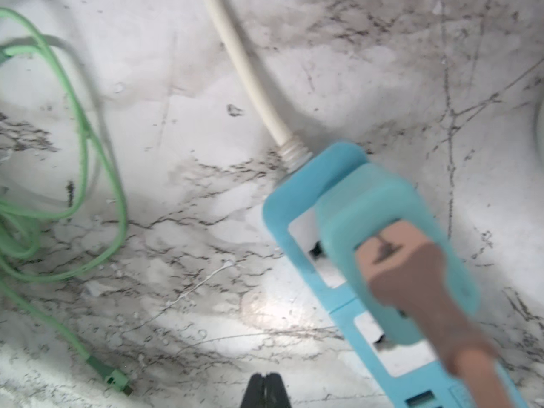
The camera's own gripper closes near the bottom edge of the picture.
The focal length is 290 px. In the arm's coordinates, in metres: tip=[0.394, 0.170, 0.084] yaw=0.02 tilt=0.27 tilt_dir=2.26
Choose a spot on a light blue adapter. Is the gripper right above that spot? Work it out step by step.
Light blue adapter: at (376, 212)
Spot straight below the gripper: (289, 292)
Gap right in the picture: about 0.027 m
Gap up in the picture: about 0.060 m
Picture right, in the arm's axes = (cos(yaw), sin(yaw)) = (cos(0.02), sin(0.02)) = (1.000, 0.020)
Picture up, in the arm's axes = (-sin(yaw), cos(yaw)) = (-0.020, 1.000)
Move = gap right * picture right + gap up * picture up = 0.027 * (1.000, 0.020) + 0.060 * (-0.020, 1.000) = (0.026, 0.061) m
New position = tip + move = (0.394, 0.170) + (0.026, 0.061) = (0.420, 0.231) m
Distance to move = sqrt(0.026^2 + 0.061^2) = 0.066 m
Lined up (within 0.02 m)? 0.066 >= 0.02, so no
